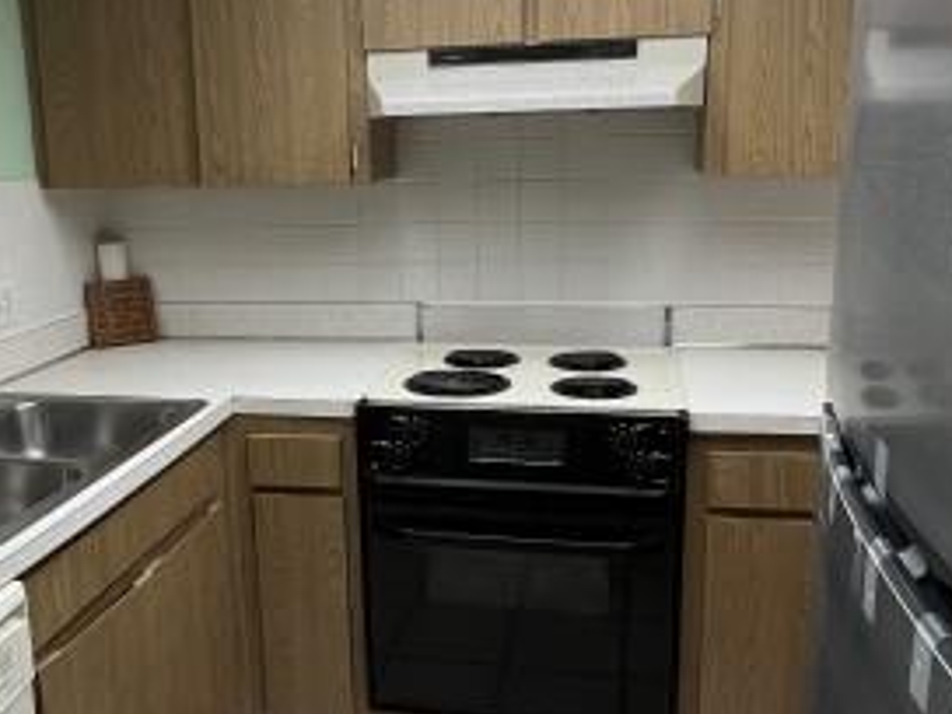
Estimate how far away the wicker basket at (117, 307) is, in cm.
298.6
